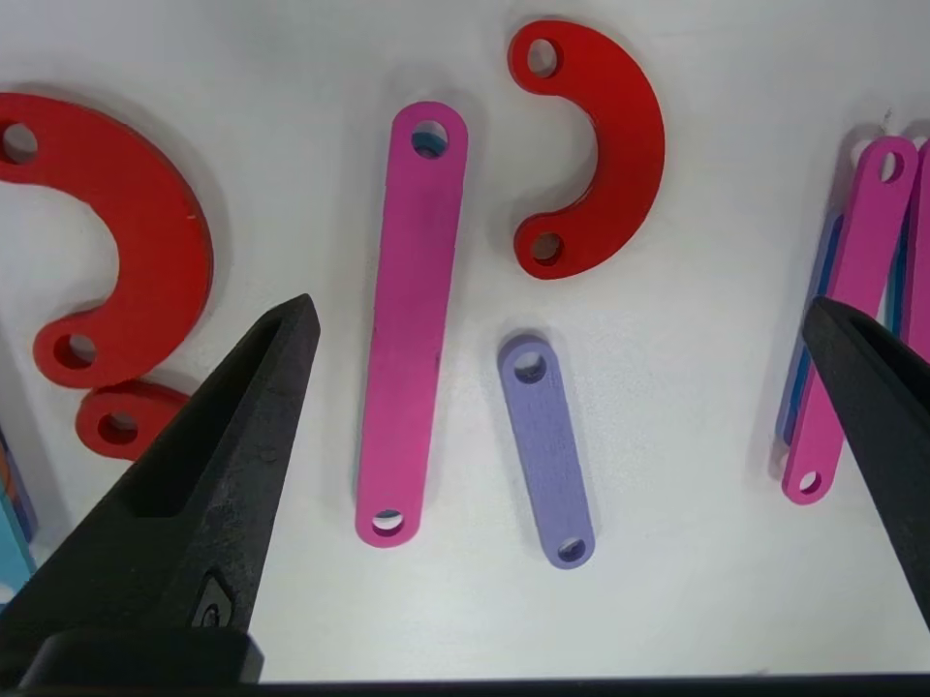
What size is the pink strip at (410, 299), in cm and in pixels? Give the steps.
Real size ~ 13.0 cm
Edge pixels: (380, 546), (434, 103)
Apparent size = sqrt((434 - 380)**2 + (546 - 103)**2) = 446 px
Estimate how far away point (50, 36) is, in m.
0.142
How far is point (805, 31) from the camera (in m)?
0.185
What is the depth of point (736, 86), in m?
0.185
